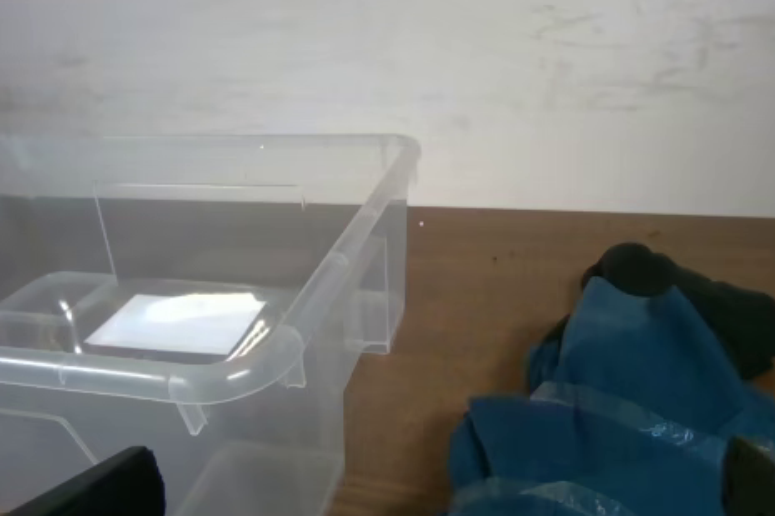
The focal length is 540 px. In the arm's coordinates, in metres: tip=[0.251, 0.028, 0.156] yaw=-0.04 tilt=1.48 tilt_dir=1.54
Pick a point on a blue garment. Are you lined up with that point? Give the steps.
Blue garment: at (584, 463)
Going straight down, the gripper lands: below the image
Error right in the image ≈ 0.064 m
Error up in the image ≈ 0.091 m
Image right, in the arm's axes = (cos(yaw), sin(yaw)) = (cos(-0.04), sin(-0.04)) = (0.999, -0.040)
Image up, in the arm's axes = (-sin(yaw), cos(yaw)) = (0.040, 0.999)
Move = error right × image right + error up × image up = 0.064 × (0.999, -0.040) + 0.091 × (0.040, 0.999) = (0.068, 0.088) m
Goal = tip + move = (0.251, 0.028) + (0.068, 0.088) = (0.319, 0.116) m
Length of the move = √(0.068² + 0.088²) = 0.111 m
Lined up (within 0.02 m)? 0.111 ≥ 0.02, so no
